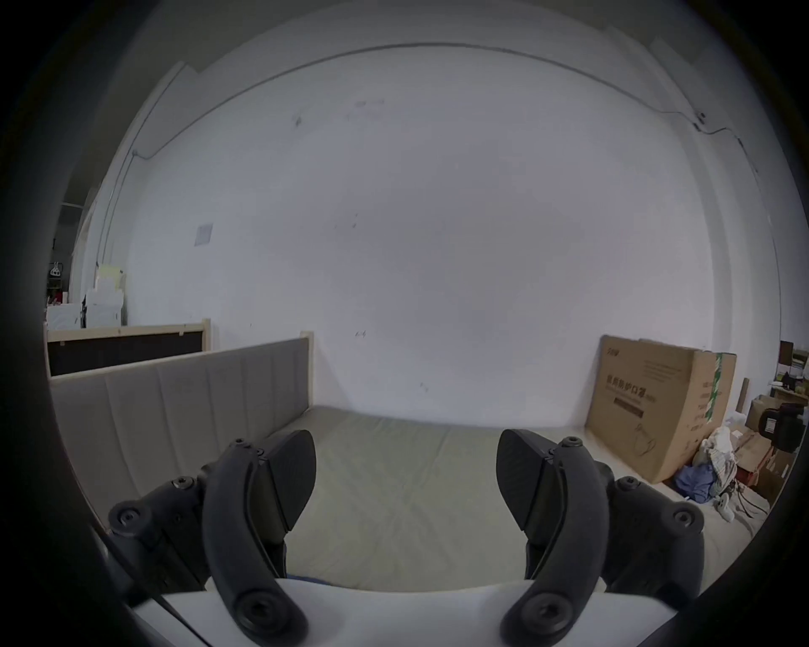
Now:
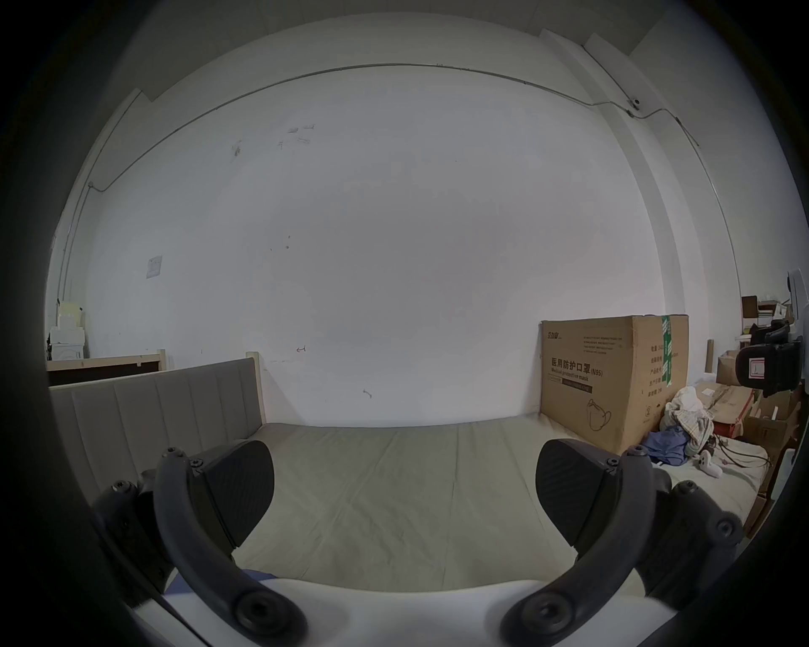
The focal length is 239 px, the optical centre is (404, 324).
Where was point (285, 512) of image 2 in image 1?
[341, 510]
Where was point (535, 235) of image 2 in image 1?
[607, 245]
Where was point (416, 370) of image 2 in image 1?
[476, 369]
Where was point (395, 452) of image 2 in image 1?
[448, 452]
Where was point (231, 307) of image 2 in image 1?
[288, 283]
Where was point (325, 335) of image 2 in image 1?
[387, 322]
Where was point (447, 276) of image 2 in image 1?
[519, 276]
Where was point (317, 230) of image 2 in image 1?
[386, 211]
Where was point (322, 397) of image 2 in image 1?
[376, 385]
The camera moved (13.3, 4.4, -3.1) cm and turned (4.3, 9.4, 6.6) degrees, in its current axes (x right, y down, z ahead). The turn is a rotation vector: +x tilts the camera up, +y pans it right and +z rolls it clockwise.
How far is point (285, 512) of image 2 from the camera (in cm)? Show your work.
Same point in image 1: (341, 510)
Lens distortion: too large to triangulate
Estimated depth ≈ 44.6 cm
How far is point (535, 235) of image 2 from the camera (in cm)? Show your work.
Same point in image 1: (607, 245)
Lens distortion: too large to triangulate
Estimated depth ≈ 117.0 cm
